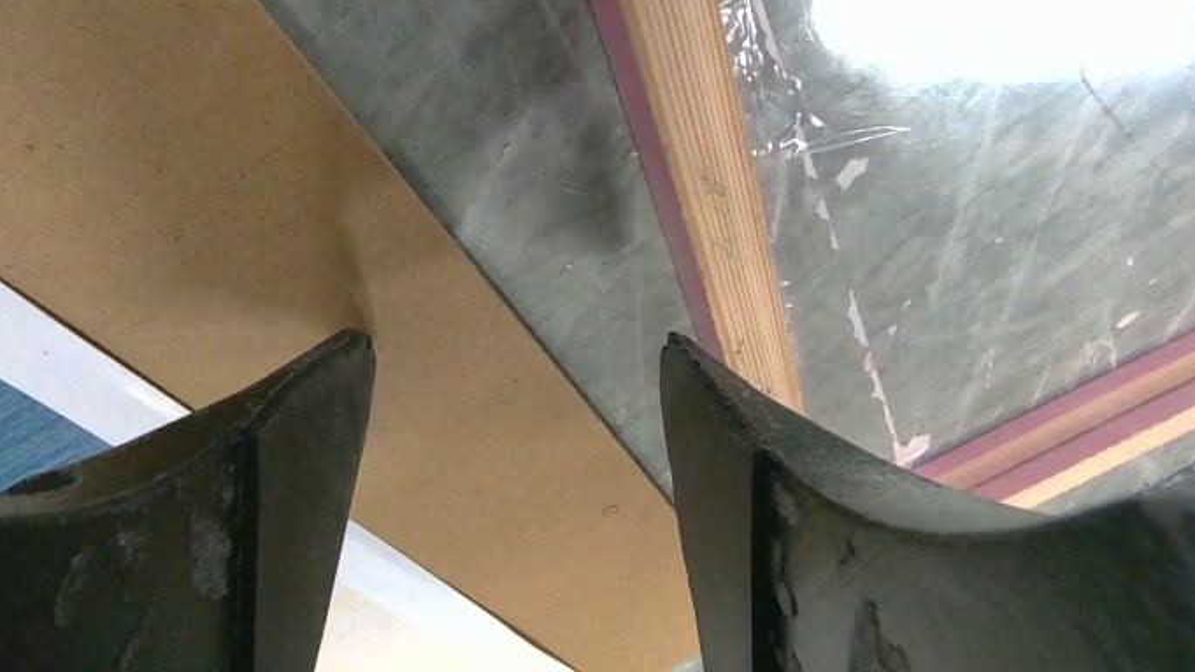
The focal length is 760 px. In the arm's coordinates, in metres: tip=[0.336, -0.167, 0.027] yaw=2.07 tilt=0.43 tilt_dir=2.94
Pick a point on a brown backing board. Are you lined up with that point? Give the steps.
Brown backing board: at (67, 97)
Spot straight below the gripper: (494, 299)
Offset right in the image: about -0.067 m
Offset up in the image: about 0.053 m
Image right, in the arm's axes = (cos(yaw), sin(yaw)) = (cos(2.07), sin(2.07)) = (-0.479, 0.878)
Image up, in the arm's axes = (-sin(yaw), cos(yaw)) = (-0.878, -0.479)
Move = offset right * image right + offset up * image up = -0.067 * (-0.479, 0.878) + 0.053 * (-0.878, -0.479) = (-0.014, -0.084) m
Target = tip + move = (0.336, -0.167) + (-0.014, -0.084) = (0.322, -0.251) m
Length of the move = sqrt((-0.014)^2 + (-0.084)^2) = 0.085 m
Lined up (within 0.02 m)? 0.085 >= 0.02, so no
